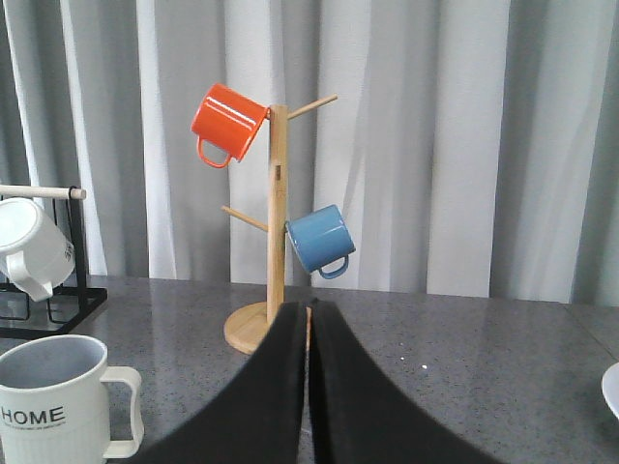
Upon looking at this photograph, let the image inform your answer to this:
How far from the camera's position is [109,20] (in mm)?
708

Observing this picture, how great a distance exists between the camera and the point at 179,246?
76.3cm

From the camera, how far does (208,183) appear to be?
769 mm

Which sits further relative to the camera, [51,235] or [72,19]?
[72,19]

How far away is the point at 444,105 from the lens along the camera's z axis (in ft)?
2.191

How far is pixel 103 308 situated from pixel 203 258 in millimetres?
177

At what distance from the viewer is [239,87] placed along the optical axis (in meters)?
0.691

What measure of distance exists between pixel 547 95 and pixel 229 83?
1.461 ft

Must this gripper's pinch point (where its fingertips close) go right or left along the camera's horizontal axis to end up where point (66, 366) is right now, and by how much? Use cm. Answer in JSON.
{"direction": "left", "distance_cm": 21.2}

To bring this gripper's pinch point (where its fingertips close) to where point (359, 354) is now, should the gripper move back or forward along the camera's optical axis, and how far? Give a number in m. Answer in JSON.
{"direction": "back", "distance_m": 0.030}

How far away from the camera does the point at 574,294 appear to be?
0.746 meters

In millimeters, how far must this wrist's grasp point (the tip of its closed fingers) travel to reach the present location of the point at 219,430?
56

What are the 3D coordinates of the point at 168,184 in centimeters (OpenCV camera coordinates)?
(-21.8, -5.7, 71.9)

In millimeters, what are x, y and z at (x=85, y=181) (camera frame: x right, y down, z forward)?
(-352, -63, 739)

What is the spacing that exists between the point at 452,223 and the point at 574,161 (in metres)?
0.184

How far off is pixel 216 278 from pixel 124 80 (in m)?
0.345

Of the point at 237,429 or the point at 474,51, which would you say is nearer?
the point at 237,429

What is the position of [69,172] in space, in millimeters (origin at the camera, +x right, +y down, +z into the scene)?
(-396, -80, 775)

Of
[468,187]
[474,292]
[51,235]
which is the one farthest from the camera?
[474,292]

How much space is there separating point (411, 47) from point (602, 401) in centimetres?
48.3

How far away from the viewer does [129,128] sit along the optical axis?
2.463 feet

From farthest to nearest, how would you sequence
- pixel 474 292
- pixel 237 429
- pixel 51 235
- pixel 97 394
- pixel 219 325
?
pixel 474 292 > pixel 219 325 > pixel 51 235 > pixel 97 394 > pixel 237 429

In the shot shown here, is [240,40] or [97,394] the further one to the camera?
[240,40]

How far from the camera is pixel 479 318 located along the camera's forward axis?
670 millimetres

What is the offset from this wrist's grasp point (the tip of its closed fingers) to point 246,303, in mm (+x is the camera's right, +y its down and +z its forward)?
(-99, 88, 583)

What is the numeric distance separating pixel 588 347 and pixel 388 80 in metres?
0.434

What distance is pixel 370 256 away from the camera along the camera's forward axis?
2.434ft
